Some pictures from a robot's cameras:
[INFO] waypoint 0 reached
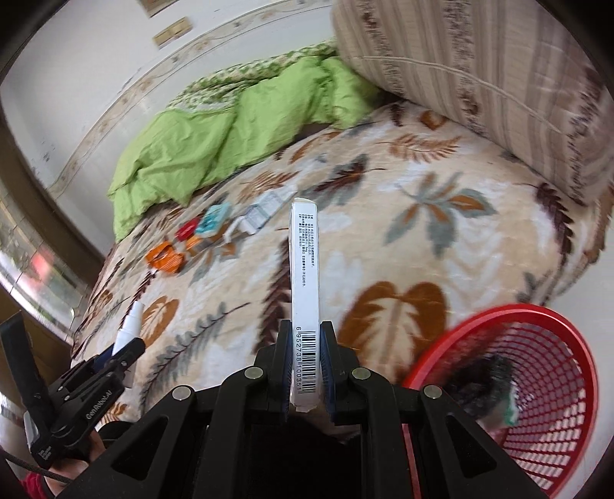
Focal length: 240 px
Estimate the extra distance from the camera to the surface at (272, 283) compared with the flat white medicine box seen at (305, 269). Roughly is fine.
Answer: 0.18 m
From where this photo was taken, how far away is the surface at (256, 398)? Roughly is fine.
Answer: 0.07 m
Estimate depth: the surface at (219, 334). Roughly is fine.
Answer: 0.27 m
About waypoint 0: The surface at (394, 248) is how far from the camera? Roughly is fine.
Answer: 0.24 m
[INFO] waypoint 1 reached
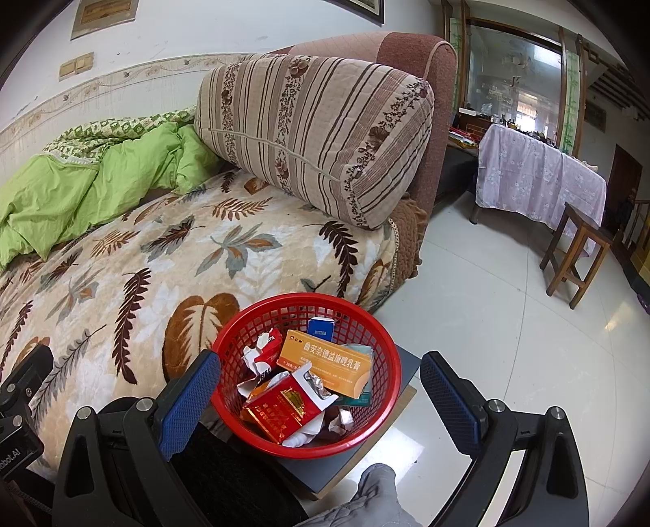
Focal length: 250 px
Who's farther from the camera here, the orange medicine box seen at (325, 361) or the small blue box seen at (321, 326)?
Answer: the small blue box
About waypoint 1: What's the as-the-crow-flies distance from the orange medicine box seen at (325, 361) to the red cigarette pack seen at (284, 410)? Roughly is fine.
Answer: 0.07 m
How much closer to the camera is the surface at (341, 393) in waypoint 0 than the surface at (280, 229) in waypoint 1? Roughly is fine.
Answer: 0.40 m
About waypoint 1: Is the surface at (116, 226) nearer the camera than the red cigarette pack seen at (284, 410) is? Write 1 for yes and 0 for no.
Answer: 0
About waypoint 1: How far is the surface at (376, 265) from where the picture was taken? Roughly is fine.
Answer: 0.51 m
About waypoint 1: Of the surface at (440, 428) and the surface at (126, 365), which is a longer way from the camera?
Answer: the surface at (440, 428)
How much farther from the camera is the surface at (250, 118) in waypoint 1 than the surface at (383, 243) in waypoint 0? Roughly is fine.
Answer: 0.28 m
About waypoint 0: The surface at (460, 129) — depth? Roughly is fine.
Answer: 0.36 m
